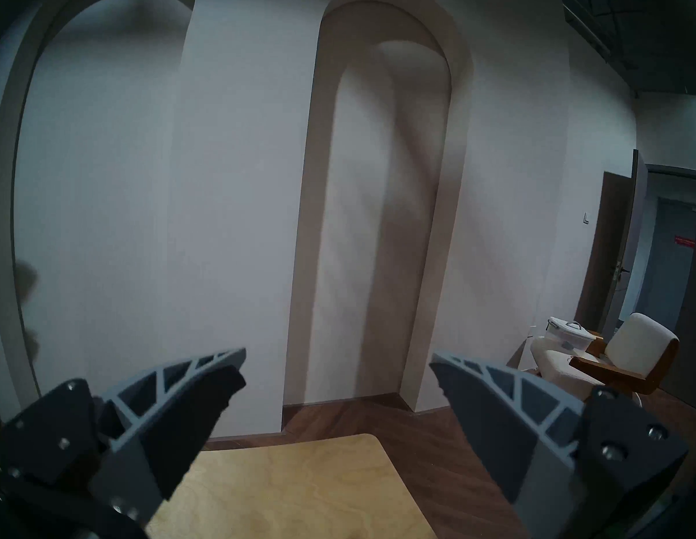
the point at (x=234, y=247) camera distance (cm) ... 107.5
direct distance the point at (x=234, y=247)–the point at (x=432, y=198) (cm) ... 109.1
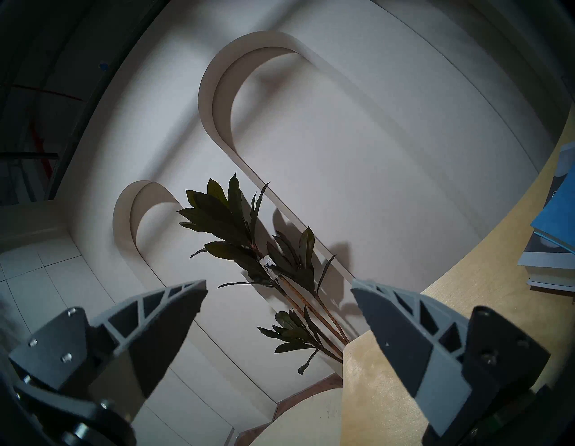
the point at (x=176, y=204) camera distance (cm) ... 170.0
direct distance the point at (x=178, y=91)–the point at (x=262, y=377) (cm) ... 233.6
